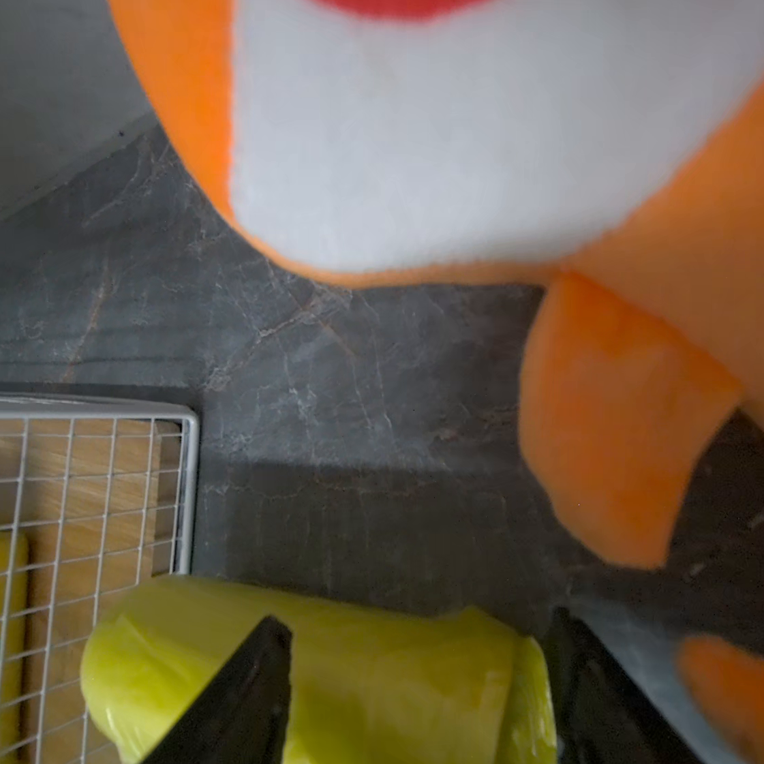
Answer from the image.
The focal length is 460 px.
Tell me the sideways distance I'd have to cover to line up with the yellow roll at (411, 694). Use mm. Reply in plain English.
The left/right displacement of the yellow roll at (411, 694) relative to the tool tip is 3mm to the left.
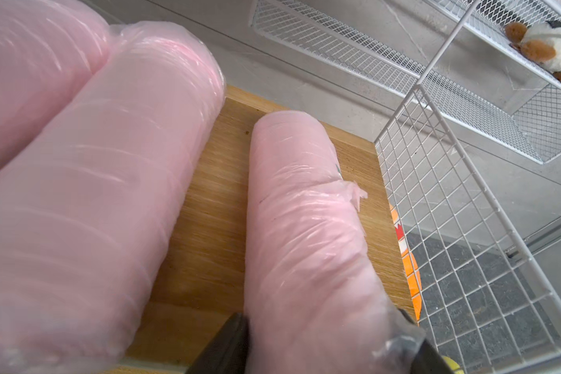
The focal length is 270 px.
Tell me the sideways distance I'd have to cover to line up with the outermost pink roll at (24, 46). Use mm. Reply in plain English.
The left/right displacement of the outermost pink roll at (24, 46) relative to the tool tip is 114mm to the left.
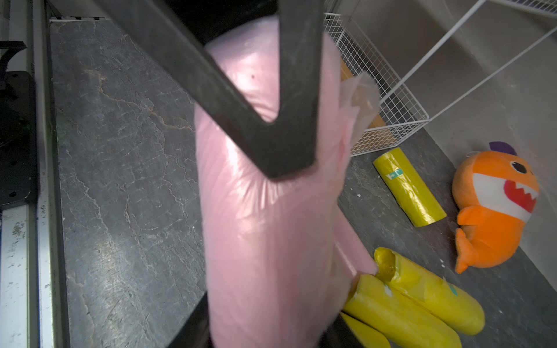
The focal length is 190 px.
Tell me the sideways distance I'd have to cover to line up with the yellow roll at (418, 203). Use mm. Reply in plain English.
The left/right displacement of the yellow roll at (418, 203) relative to the tool tip is 248mm to the right.
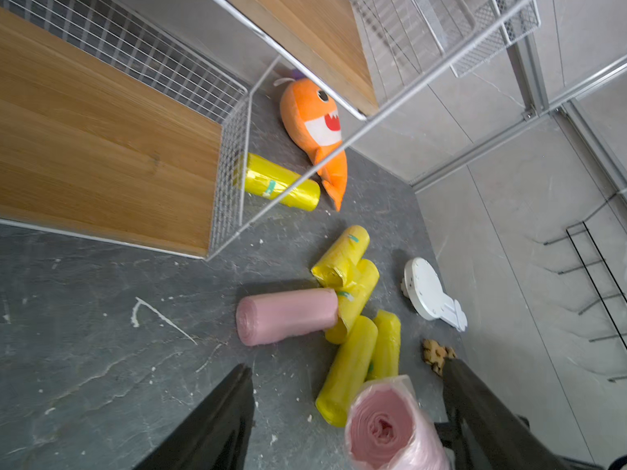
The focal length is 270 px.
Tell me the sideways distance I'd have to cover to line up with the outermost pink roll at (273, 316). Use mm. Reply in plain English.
The left/right displacement of the outermost pink roll at (273, 316) relative to the tool tip is 85mm to the left.
